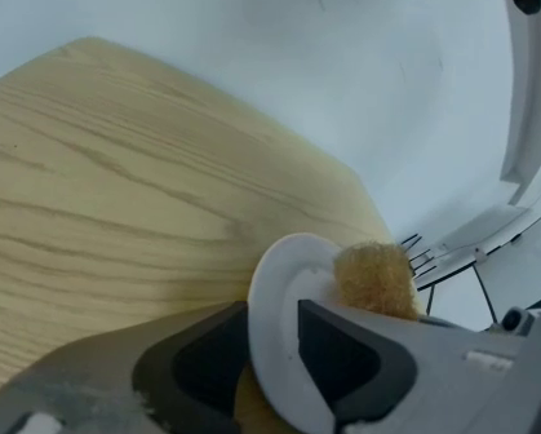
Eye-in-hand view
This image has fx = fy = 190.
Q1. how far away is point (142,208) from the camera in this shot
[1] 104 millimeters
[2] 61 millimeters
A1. [1] 104 millimeters

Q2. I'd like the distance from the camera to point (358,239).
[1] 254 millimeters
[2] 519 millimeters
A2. [1] 254 millimeters

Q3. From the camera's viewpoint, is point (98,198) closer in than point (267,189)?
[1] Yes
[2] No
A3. [1] Yes

